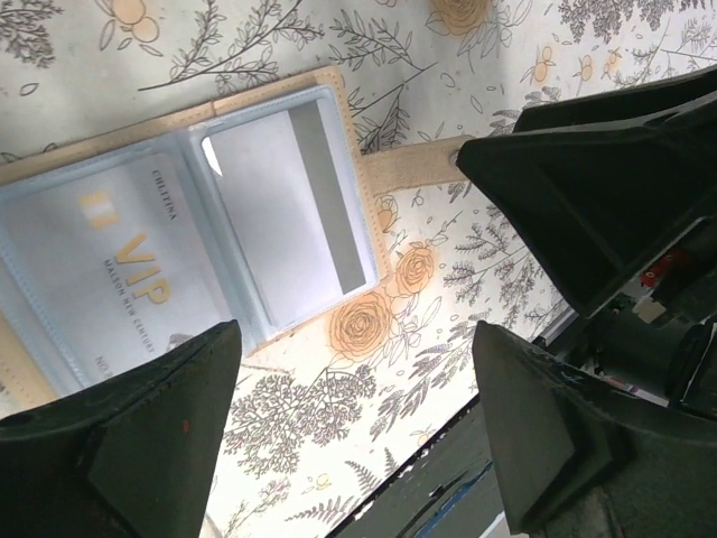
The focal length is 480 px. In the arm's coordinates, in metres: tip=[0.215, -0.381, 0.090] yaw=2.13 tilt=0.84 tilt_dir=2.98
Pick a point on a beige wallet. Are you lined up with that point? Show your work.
Beige wallet: pixel (408, 167)
Going straight down, the gripper lands at: (256, 277)
Error right in the picture: about 0.084 m
Error up in the picture: about 0.043 m
Picture right, in the arm's axes = (cos(yaw), sin(yaw)) = (cos(2.13), sin(2.13)) = (-0.531, 0.848)
Picture up, in the arm's axes = (-sin(yaw), cos(yaw)) = (-0.848, -0.531)
Move = error right * picture right + error up * picture up = 0.084 * (-0.531, 0.848) + 0.043 * (-0.848, -0.531) = (-0.081, 0.048) m
Target = tip + move = (0.215, -0.381) + (-0.081, 0.048) = (0.134, -0.333) m
Distance to move = sqrt((-0.081)^2 + 0.048^2) = 0.094 m
Lined up (within 0.02 m)? 0.094 >= 0.02, so no
